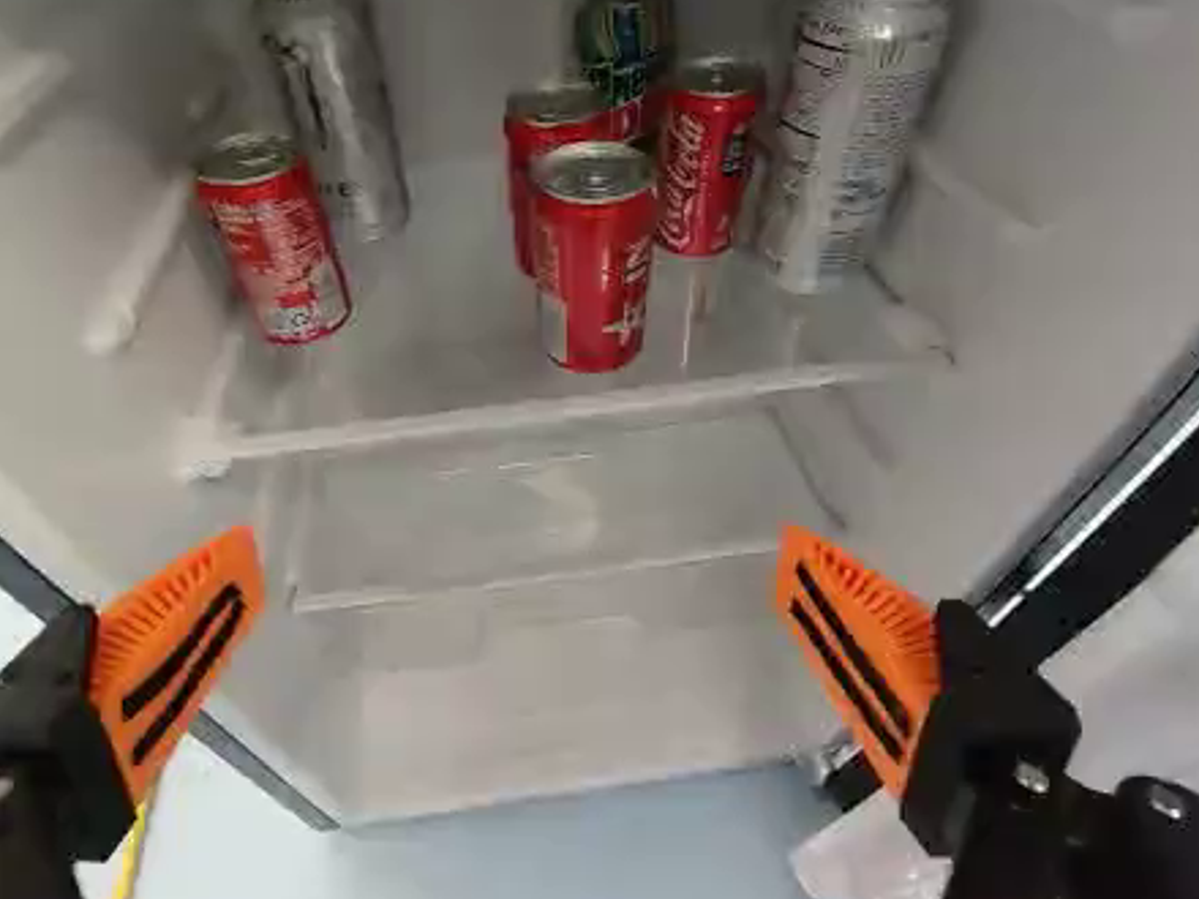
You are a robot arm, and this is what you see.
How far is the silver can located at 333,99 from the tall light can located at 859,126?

about 27.8 cm

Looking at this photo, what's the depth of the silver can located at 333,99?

about 37.2 cm

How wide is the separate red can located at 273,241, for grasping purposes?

about 5.4 cm

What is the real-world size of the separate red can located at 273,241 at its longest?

about 11.0 cm

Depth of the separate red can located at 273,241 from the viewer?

about 32.8 cm

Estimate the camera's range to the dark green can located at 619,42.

about 41.0 cm

